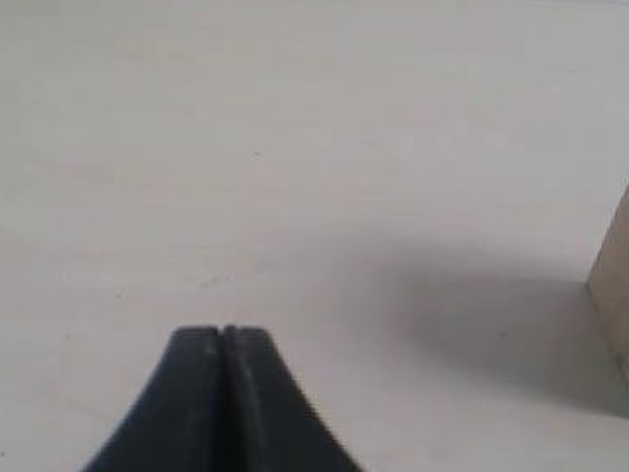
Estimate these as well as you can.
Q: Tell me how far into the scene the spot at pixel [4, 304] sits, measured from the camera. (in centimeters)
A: 35.5
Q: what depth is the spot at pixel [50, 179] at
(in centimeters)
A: 42.4
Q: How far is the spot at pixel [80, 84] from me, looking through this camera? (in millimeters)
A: 499
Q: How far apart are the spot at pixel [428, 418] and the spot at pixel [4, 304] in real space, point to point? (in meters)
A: 0.182
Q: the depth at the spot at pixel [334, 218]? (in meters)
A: 0.423
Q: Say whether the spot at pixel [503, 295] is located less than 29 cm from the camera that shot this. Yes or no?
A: no
